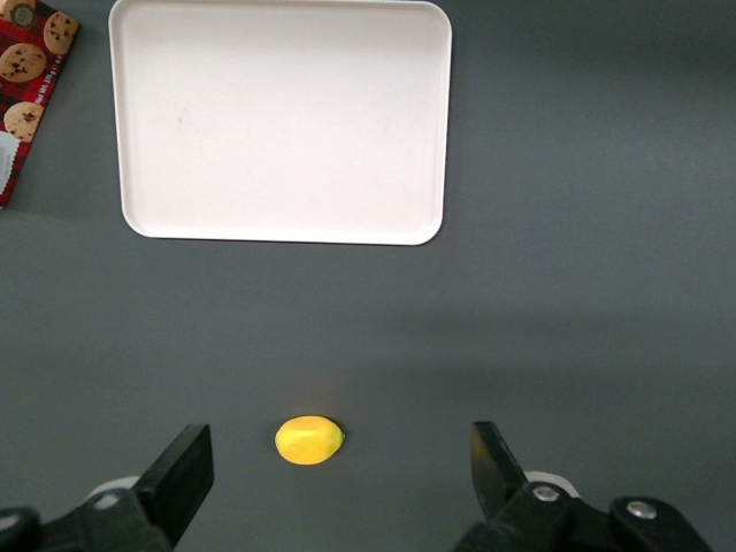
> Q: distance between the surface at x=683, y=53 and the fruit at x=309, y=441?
It comes to 61.4 cm.
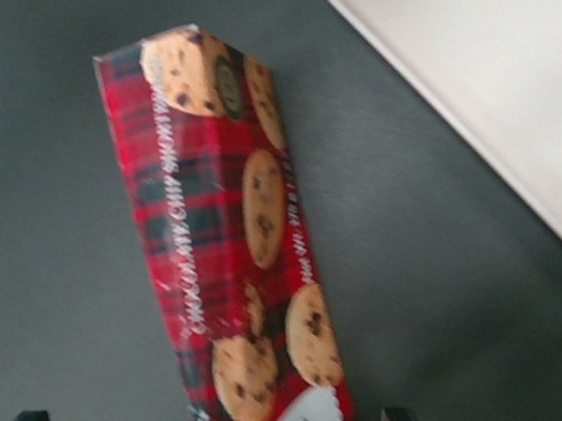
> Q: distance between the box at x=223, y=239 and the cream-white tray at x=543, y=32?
It comes to 16.2 cm.
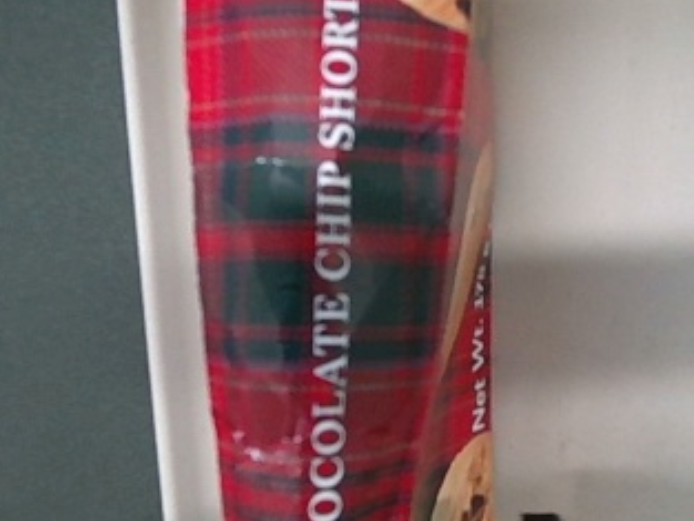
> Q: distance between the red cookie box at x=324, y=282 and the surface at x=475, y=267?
It comes to 6.2 cm.
